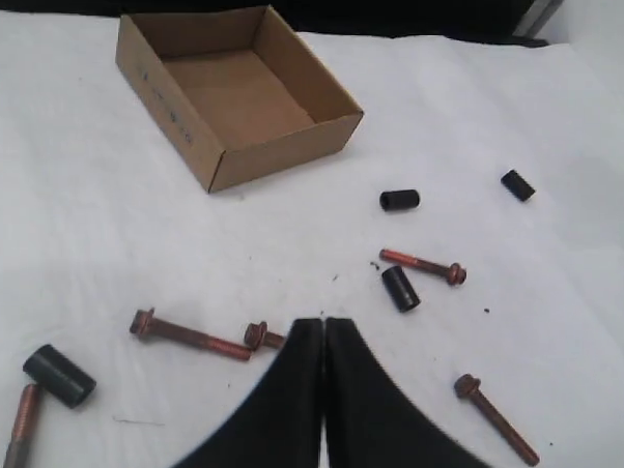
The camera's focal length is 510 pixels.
<question>Looking at this photo, is point (555, 90) farther from the camera than the cardboard box near (278, 151)?</question>
<answer>yes</answer>
<question>Looking at this photo, is point (523, 340) farther from the camera than point (276, 370)?</question>
<answer>yes</answer>
<question>Looking at this photo, is point (218, 84) farther from the camera than point (185, 334)?</question>
<answer>yes</answer>
<question>Tell me the distance between the camera and point (121, 98). I need it in inches.</question>
<answer>16.2 inches</answer>
<question>Point (430, 246) is how far from the camera (inches)?</question>
<answer>17.5 inches</answer>
<question>How far is point (276, 370) from the cardboard box near (278, 151) (inches)?</question>
<answer>12.6 inches</answer>
<question>What is the Euclidean distance between point (523, 340) and point (555, 90) (inches)?</question>
<answer>18.0 inches</answer>
<question>Determine the distance from point (185, 334) to point (218, 84). I need it in inches.</question>
<answer>9.8 inches</answer>
